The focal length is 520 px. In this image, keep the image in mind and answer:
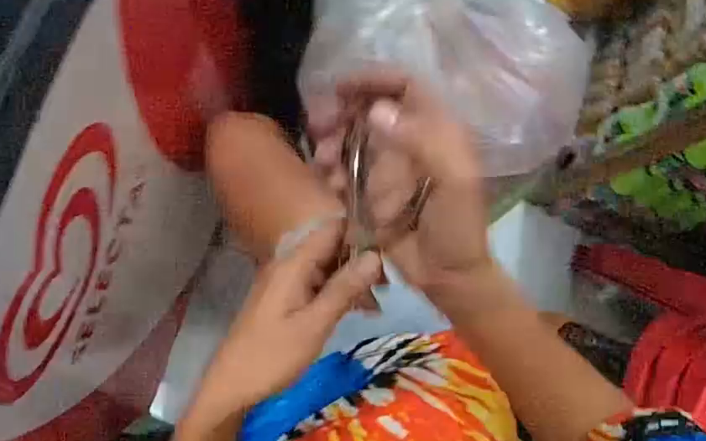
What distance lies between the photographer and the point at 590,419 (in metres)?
0.31

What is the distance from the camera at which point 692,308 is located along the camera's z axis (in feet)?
2.12

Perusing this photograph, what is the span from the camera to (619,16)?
0.98 metres

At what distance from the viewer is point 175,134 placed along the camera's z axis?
0.58 metres

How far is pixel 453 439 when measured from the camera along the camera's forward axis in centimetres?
36.5

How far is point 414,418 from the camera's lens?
376 millimetres

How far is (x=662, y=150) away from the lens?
68.0cm
